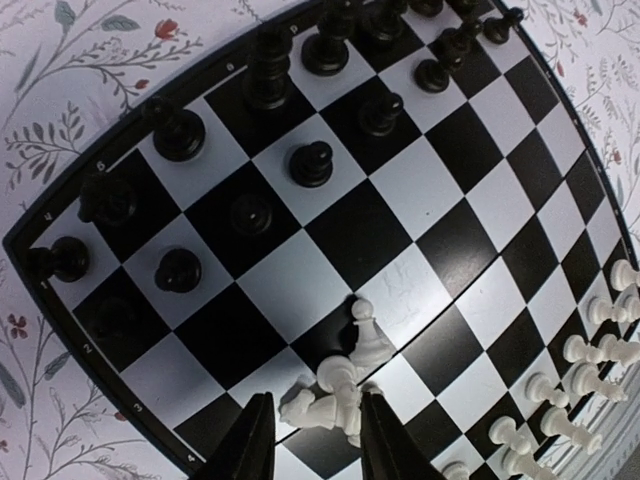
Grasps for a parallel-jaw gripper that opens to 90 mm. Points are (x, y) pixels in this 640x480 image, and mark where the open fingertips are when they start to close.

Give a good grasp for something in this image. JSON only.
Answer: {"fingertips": [[341, 86], [407, 153]]}

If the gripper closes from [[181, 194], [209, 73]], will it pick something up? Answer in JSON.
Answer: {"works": false, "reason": "blocked"}

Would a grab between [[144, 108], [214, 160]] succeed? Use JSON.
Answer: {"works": true}

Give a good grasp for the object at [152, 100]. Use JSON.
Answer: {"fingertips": [[119, 96], [246, 176]]}

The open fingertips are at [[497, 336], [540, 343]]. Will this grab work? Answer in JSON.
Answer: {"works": false, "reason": "misses"}

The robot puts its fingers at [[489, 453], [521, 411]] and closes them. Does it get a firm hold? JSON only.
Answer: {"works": true}

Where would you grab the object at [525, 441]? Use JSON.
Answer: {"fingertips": [[481, 463], [523, 398]]}

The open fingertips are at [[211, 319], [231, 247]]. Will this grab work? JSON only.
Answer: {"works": false, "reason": "misses"}

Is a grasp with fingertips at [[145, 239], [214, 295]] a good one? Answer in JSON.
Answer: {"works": true}

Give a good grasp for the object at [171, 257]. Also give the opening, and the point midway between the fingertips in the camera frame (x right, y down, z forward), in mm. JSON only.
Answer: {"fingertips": [[160, 222], [204, 315]], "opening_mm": 36, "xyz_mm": [-47, 12, 112]}

